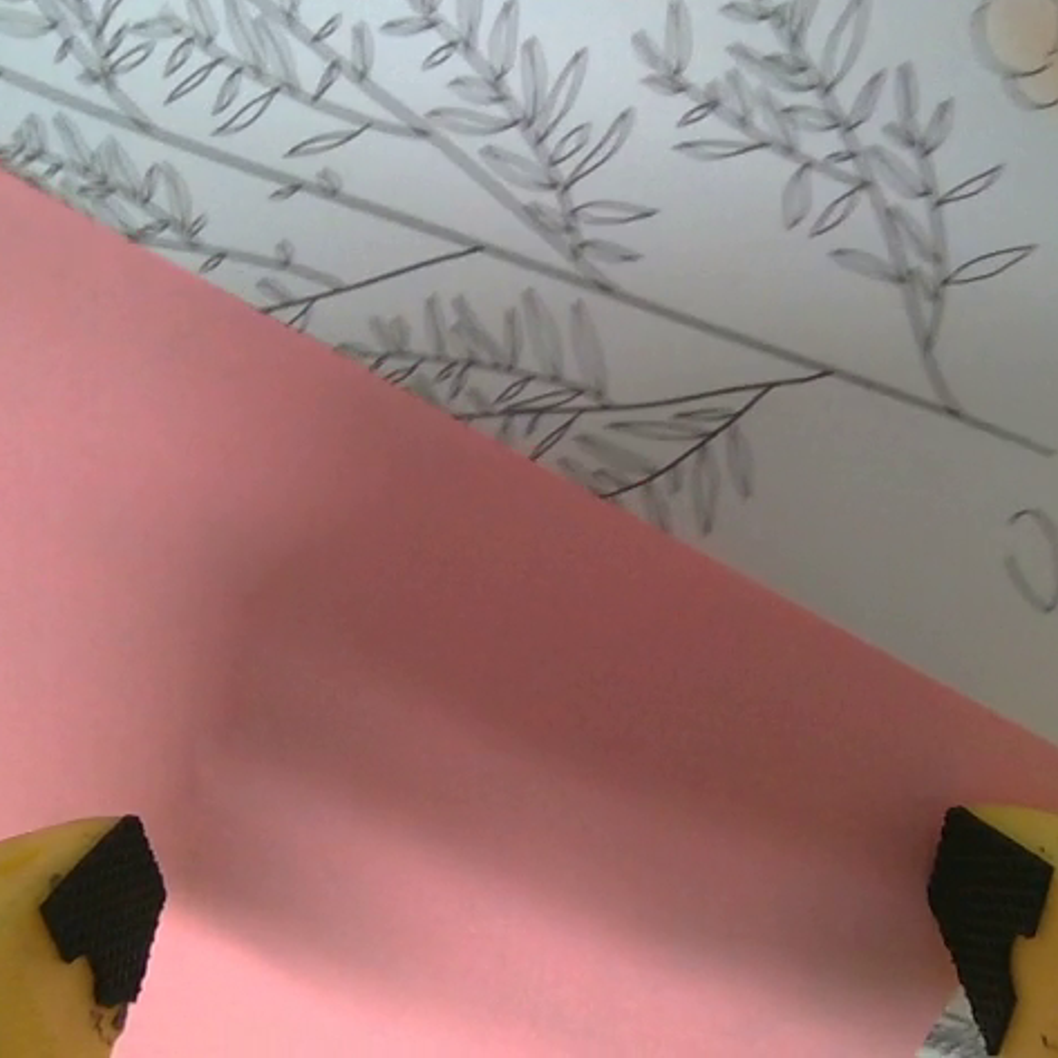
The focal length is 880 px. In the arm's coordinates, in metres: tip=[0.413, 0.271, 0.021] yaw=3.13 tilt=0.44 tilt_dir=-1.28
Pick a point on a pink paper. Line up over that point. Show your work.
Pink paper: at (493, 777)
Going straight down, the gripper lands at: (554, 832)
Offset right in the image ~ -0.007 m
Offset up in the image ~ 0.006 m
Image right, in the arm's axes = (cos(yaw), sin(yaw)) = (cos(3.13), sin(3.13)) = (-1.000, 0.012)
Image up, in the arm's axes = (-sin(yaw), cos(yaw)) = (-0.012, -1.000)
Move = offset right * image right + offset up * image up = -0.007 * (-1.000, 0.012) + 0.006 * (-0.012, -1.000) = (0.007, -0.006) m
Goal = tip + move = (0.413, 0.271) + (0.007, -0.006) = (0.420, 0.265) m
Length of the move = sqrt(0.007**2 + (-0.006)**2) = 0.009 m
Lined up to begin with (within 0.02 m)? 0.009 < 0.02, so yes
